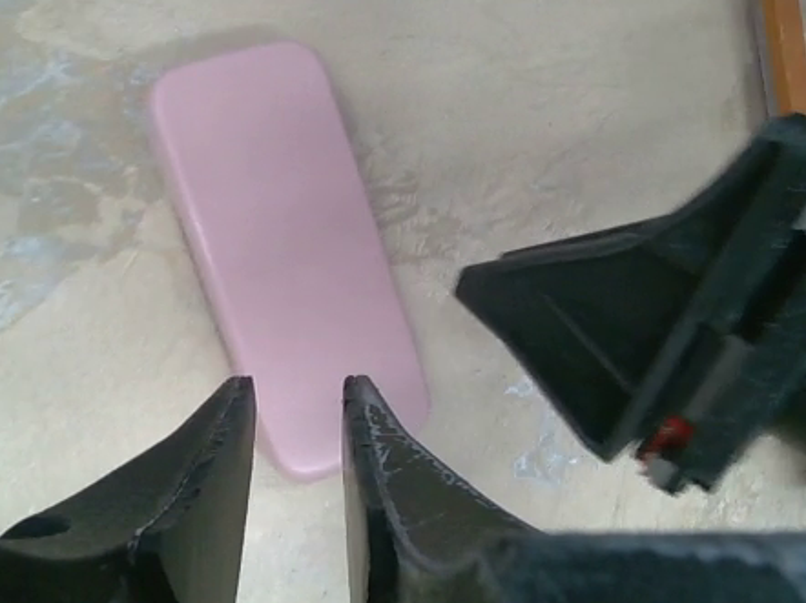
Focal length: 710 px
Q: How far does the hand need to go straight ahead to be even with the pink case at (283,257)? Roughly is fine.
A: About 10 cm.
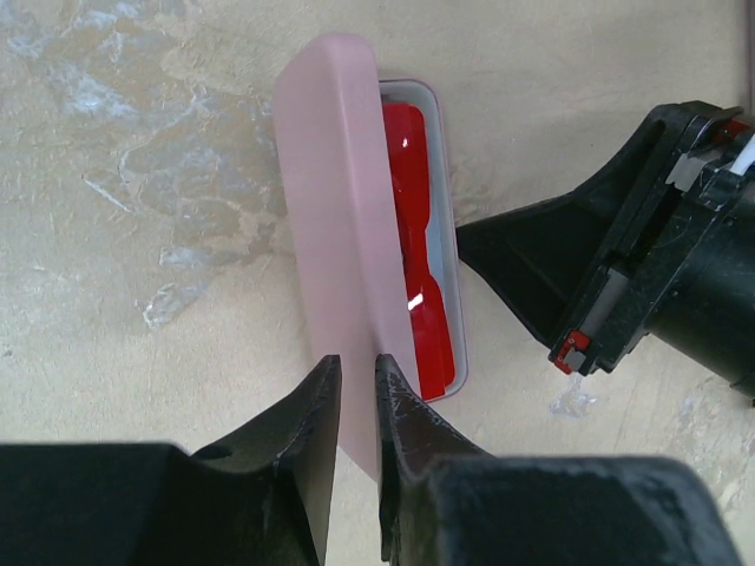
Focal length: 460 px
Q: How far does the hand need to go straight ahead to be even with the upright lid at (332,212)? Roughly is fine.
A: About 4 cm.
